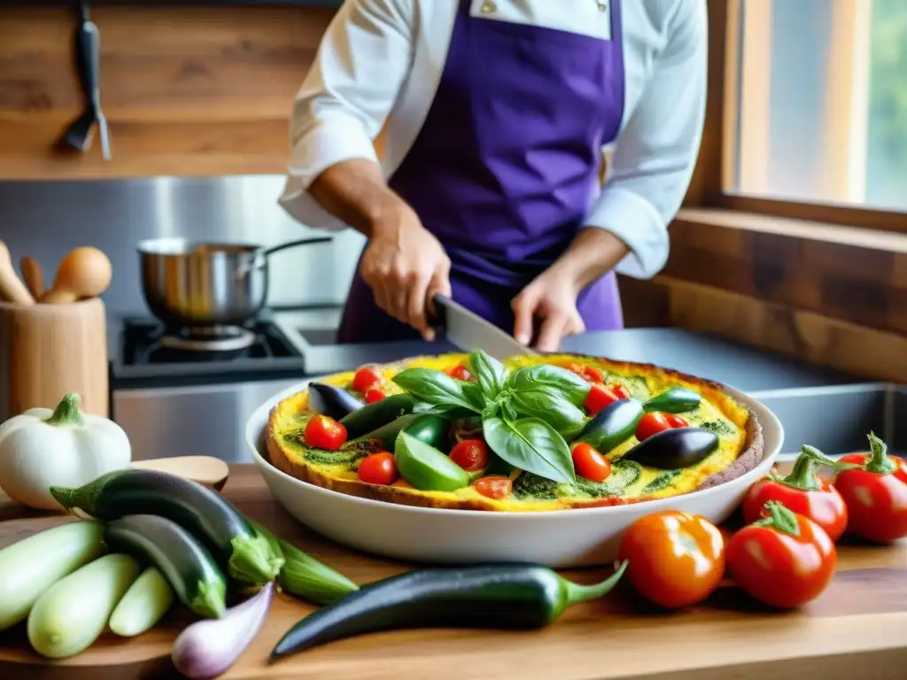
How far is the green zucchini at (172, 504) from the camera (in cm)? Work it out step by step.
Endpoints: (53, 486), (273, 580)
True size: about 16.1 cm
Size in pixels = sqrt((273 - 53)^2 + (580 - 486)^2) = 239 px
Focal length: about 1020 px
Distance from the camera = focal length * true size / size in pixels = 1020 * 16.1 / 239 = 68.7 cm
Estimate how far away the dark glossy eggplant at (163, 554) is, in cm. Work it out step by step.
Endpoints: (109, 522), (224, 615)
True size: about 9.4 cm
Size in pixels = sqrt((224 - 109)^2 + (615 - 522)^2) = 148 px
Distance from the camera = focal length * true size / size in pixels = 1020 * 9.4 / 148 = 64.8 cm
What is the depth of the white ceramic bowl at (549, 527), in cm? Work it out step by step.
Endpoints: (248, 450), (779, 453)
True size: about 37.7 cm
Size in pixels = sqrt((779 - 248)^2 + (453 - 450)^2) = 531 px
Distance from the camera = focal length * true size / size in pixels = 1020 * 37.7 / 531 = 72.4 cm
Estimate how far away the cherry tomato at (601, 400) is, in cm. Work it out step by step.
Endpoints: (585, 409), (612, 390)
True size: about 3.0 cm
Size in pixels = sqrt((612 - 585)^2 + (409 - 390)^2) = 33 px
Distance from the camera = focal length * true size / size in pixels = 1020 * 3.0 / 33 = 92.7 cm
